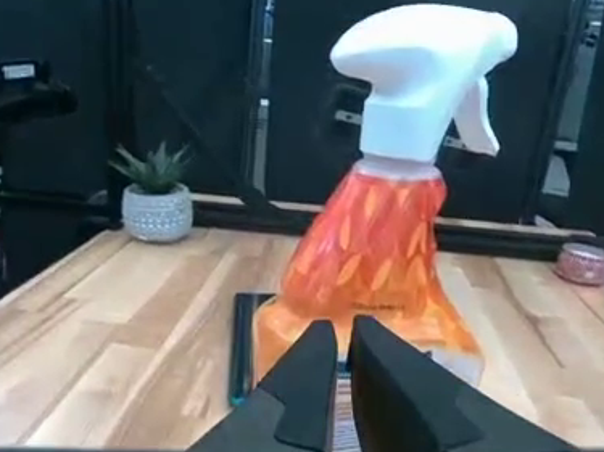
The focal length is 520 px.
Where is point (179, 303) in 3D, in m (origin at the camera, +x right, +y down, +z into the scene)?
(-0.127, 0.080, 0.532)

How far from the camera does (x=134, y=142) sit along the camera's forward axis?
0.740 m

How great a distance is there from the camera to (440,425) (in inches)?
2.45

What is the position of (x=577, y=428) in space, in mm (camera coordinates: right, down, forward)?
(205, 151, 385)

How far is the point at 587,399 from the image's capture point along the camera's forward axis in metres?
0.423

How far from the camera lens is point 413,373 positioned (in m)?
0.078

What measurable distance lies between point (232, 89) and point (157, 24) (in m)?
0.221

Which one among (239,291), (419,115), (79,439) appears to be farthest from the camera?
(239,291)

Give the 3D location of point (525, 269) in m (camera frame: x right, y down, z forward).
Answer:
(0.302, 0.059, 0.710)

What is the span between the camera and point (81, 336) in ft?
1.473

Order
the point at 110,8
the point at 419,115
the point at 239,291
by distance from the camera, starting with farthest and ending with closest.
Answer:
1. the point at 110,8
2. the point at 239,291
3. the point at 419,115

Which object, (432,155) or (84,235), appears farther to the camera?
(84,235)

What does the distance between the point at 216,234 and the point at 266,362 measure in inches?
21.81

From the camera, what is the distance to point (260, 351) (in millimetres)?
213

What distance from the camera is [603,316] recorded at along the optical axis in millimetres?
585

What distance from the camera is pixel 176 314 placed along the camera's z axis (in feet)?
1.666

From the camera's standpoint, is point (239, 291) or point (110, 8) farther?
point (110, 8)

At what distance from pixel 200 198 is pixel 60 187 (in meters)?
0.217

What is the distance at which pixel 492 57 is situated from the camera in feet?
0.695

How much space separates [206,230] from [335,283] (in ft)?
1.914

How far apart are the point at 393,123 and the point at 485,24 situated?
2.17 inches

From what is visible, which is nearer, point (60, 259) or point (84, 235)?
point (60, 259)
